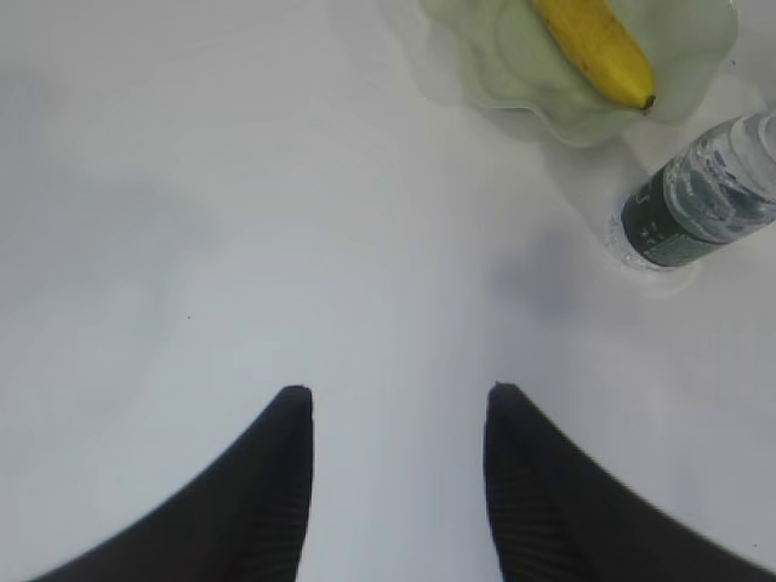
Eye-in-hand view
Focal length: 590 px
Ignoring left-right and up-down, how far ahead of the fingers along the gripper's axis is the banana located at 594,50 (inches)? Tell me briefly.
Roughly 13.4 inches ahead of the tips.

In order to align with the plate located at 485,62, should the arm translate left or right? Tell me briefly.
Hmm, right.

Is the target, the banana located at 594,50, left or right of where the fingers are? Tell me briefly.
Right, judging by the image.

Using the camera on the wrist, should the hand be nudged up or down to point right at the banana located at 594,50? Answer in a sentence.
Move the hand up.

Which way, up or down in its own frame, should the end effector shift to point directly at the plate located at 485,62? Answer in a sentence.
You'd move up.

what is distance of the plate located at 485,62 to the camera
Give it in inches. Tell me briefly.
Looks like 17.7 inches.

